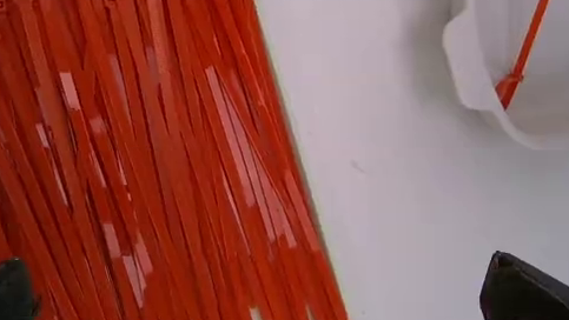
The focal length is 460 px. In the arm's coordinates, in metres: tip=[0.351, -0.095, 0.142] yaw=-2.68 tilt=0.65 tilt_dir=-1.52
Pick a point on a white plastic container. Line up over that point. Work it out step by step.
White plastic container: pixel (567, 102)
Where the gripper would land: (170, 216)
Error right in the picture ≈ 0.304 m
Error up in the picture ≈ 0.075 m
Picture right, in the arm's axes = (cos(yaw), sin(yaw)) = (cos(-2.68), sin(-2.68)) = (-0.895, -0.445)
Picture up, in the arm's axes = (-sin(yaw), cos(yaw)) = (0.445, -0.895)
Move = error right * picture right + error up * picture up = 0.304 * (-0.895, -0.445) + 0.075 * (0.445, -0.895) = (-0.239, -0.202) m
Goal = tip + move = (0.351, -0.095) + (-0.239, -0.202) = (0.112, -0.297) m
Length of the move = sqrt((-0.239)^2 + (-0.202)^2) = 0.313 m
Already lined up (within 0.02 m)? 0.313 >= 0.02, so no
